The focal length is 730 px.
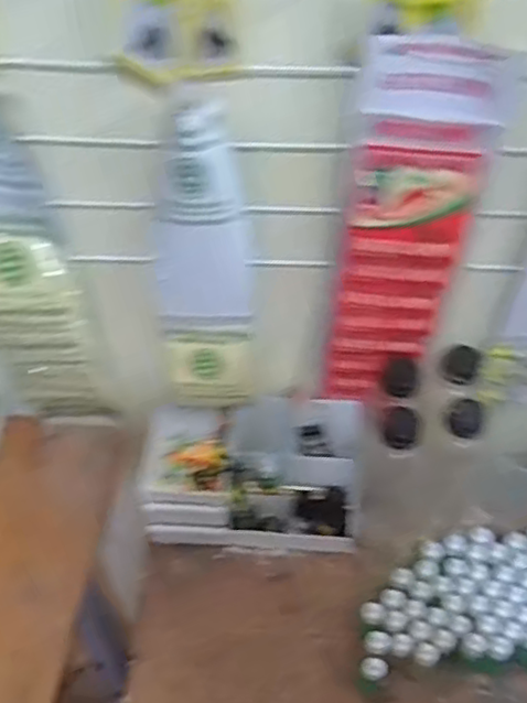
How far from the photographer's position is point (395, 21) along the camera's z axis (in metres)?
0.542

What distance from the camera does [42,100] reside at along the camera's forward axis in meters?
0.599

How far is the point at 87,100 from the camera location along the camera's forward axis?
0.599 metres

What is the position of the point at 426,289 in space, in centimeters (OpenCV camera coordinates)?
(15.2, -5.2, 69.3)

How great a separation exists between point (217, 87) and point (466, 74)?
0.592 ft

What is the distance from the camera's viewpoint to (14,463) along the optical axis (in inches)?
30.71

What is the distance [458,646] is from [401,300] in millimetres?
343

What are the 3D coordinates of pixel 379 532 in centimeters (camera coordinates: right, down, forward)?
(13.2, 20.7, 79.6)

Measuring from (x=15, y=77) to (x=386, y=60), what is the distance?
272 mm

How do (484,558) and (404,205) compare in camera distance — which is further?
(484,558)

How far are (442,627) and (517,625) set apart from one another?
0.248 feet

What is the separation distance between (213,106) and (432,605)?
500 millimetres

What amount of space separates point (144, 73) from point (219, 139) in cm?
6.8

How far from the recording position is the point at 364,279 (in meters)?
0.696

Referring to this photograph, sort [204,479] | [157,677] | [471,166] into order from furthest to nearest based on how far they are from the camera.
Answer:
[204,479] → [157,677] → [471,166]

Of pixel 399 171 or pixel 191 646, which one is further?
pixel 191 646

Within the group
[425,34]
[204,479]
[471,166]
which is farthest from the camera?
[204,479]

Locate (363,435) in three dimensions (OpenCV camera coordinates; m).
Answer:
(0.114, 0.100, 0.820)

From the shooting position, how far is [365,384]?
2.568ft

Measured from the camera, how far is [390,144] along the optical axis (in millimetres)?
601

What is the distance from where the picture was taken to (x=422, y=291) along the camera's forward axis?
0.696 metres

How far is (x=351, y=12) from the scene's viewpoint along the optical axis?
542mm
